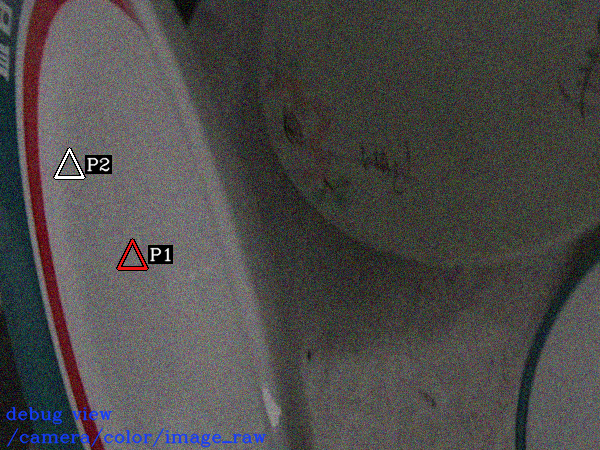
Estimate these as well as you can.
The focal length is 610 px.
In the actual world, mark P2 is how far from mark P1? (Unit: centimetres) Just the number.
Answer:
3.5
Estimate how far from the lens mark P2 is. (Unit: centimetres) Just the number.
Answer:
17.7
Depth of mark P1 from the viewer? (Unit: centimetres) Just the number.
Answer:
16.4
